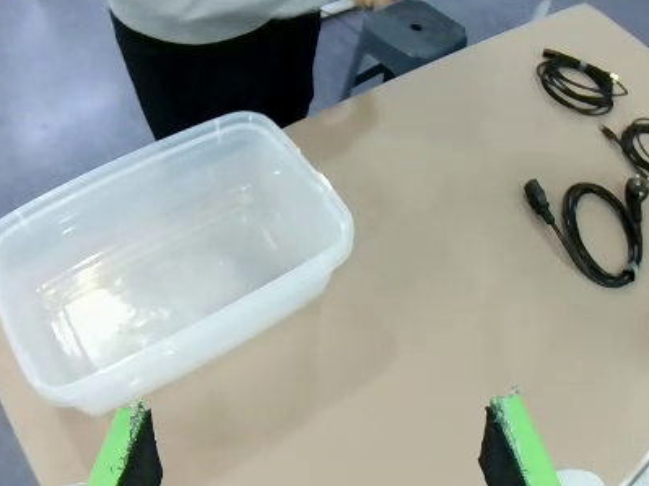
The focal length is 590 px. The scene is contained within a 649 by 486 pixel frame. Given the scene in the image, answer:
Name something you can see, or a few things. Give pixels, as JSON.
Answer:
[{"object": "tub", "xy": [192, 360]}]

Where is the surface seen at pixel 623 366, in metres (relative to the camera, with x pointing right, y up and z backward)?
(0.347, -0.141, -0.613)

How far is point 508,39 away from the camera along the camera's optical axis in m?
0.937

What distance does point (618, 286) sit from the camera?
2.201ft

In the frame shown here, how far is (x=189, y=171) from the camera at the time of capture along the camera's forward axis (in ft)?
2.064

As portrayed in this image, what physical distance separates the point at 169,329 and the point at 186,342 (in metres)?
0.123

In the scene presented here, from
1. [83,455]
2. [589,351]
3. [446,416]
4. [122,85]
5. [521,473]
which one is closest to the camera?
[521,473]

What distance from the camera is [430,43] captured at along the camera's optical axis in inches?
65.89

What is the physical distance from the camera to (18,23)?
231.9cm

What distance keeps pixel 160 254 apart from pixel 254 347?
152 mm

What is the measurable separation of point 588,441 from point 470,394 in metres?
0.142

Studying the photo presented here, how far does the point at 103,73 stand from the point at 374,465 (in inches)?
79.88

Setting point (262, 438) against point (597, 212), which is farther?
point (597, 212)

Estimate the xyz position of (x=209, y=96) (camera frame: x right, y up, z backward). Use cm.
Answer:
(-17.1, 21.8, -84.6)

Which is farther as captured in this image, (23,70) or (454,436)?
(23,70)

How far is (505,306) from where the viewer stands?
2.118 ft

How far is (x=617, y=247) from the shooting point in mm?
706

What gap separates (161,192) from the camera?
2.059 ft
